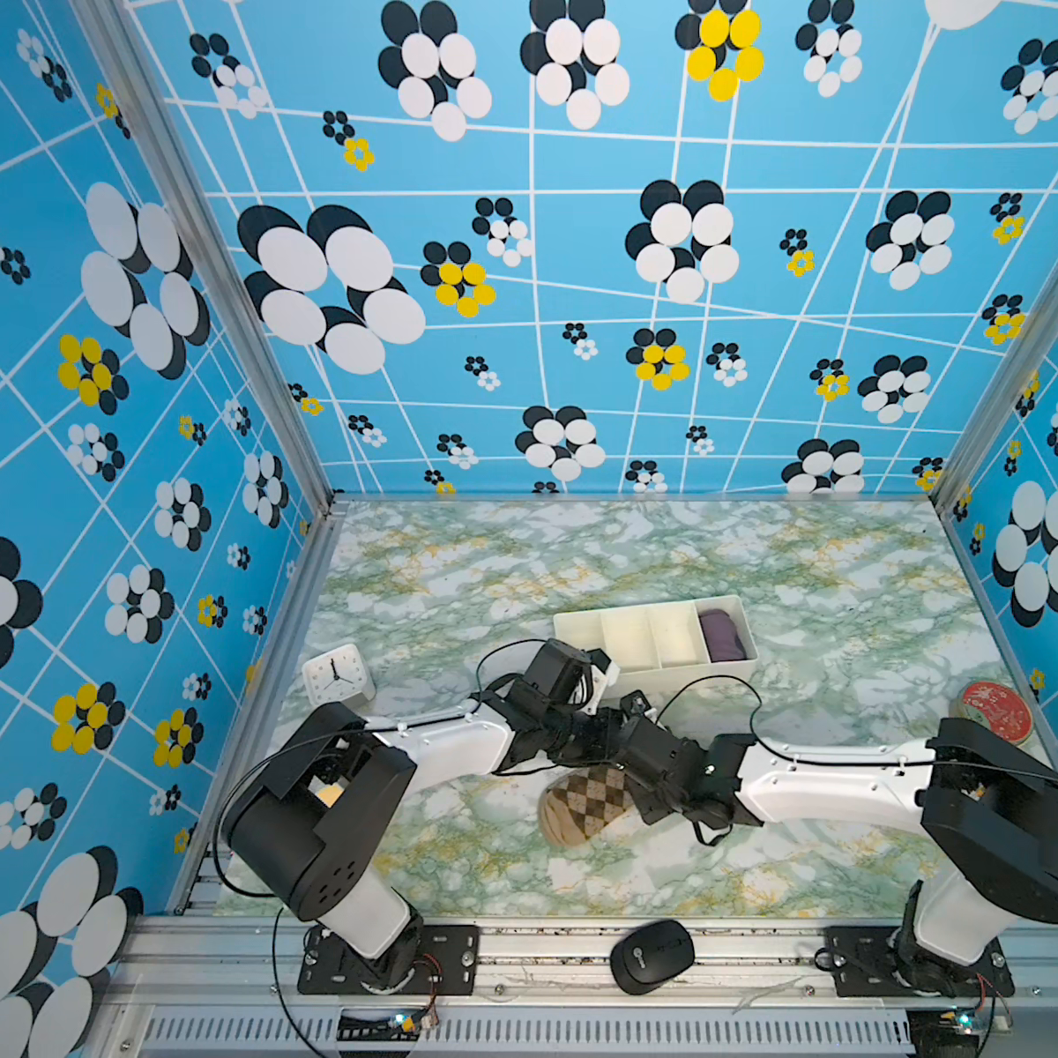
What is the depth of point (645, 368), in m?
1.06
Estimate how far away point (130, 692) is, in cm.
77.7
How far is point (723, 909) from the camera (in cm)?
79.0
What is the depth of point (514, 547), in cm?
115.2
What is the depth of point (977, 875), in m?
0.46
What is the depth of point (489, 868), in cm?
82.1
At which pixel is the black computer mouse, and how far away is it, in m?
(643, 958), 0.727 m
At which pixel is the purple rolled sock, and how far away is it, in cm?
(721, 636), 97.0 cm
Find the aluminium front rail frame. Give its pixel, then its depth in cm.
(228, 987), 74.2 cm
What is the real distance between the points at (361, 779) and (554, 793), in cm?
44.2
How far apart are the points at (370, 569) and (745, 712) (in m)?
0.67
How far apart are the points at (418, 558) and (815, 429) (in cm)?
73.6
